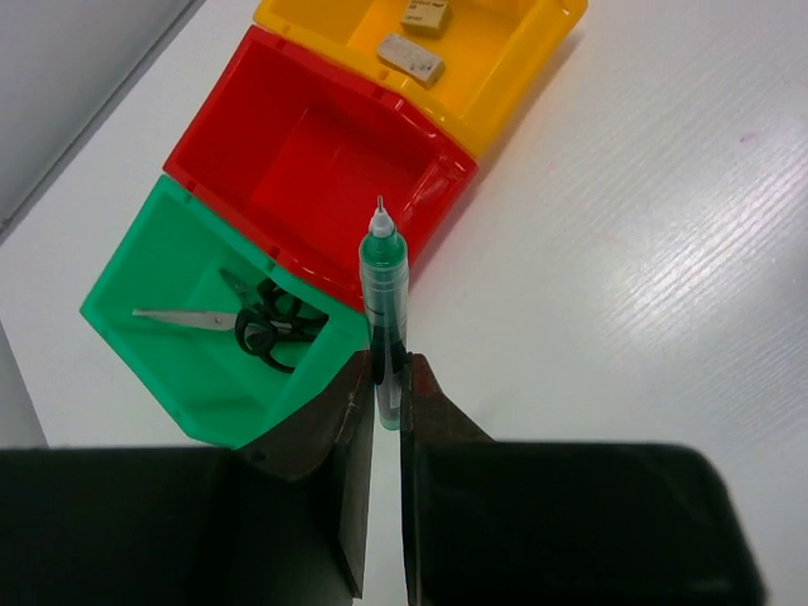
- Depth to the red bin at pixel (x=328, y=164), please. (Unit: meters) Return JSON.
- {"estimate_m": 0.383}
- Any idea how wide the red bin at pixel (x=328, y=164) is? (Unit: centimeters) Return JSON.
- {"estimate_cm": 11.9}
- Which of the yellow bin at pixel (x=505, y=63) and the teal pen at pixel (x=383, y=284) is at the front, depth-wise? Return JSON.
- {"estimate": "teal pen"}
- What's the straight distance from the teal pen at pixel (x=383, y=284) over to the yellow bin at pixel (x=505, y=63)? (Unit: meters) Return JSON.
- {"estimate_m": 0.239}
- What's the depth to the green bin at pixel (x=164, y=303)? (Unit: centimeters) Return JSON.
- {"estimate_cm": 39.7}
